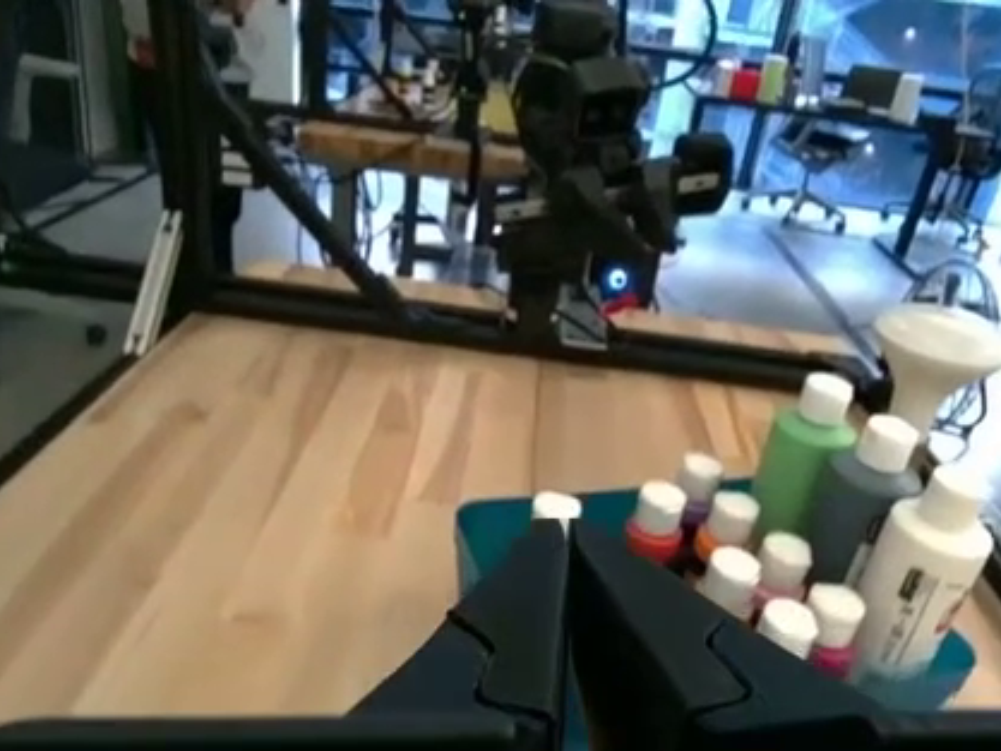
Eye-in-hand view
Operator: The tall white bottle near (934, 541): how long? Round it. Say it as you would aloud.
Robot: Twelve centimetres.
Operator: What depth does the camera see the tall white bottle near (934, 541) at? Round it. Say it as you would aloud.
Robot: Thirty-eight centimetres.
